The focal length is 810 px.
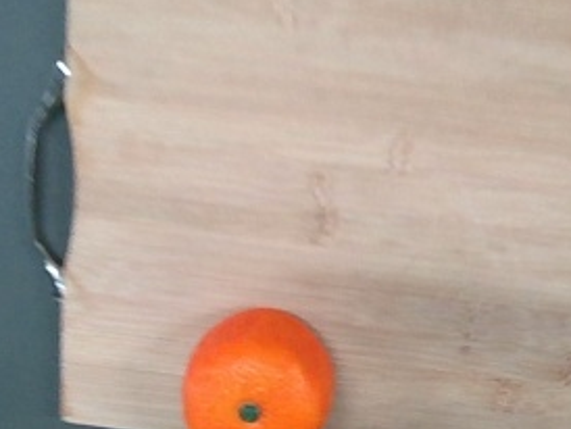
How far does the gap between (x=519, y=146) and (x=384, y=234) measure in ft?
0.240

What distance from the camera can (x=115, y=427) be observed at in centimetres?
41.0

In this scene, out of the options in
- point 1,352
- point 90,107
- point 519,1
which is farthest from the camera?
point 1,352

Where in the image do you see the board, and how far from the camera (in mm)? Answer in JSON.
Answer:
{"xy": [432, 184], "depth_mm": 370}

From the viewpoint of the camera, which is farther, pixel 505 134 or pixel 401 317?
pixel 401 317

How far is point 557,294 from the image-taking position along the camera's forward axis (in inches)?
14.83

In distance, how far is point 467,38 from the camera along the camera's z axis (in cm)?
35.4

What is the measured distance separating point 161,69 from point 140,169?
0.046 m

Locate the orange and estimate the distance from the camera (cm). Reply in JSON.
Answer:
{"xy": [259, 386], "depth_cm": 34.5}

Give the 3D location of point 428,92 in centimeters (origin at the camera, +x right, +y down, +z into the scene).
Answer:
(6.3, -5.4, 36.0)

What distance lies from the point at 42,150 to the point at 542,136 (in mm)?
231

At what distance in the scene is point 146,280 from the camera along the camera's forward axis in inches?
15.40

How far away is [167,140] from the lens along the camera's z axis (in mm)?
375

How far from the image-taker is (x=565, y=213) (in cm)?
36.7

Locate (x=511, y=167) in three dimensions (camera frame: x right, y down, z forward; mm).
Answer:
(103, -21, 365)

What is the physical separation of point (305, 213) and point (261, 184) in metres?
0.024

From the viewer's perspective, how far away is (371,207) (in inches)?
14.75

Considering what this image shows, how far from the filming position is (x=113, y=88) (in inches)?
14.60

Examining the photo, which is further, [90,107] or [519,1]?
[90,107]
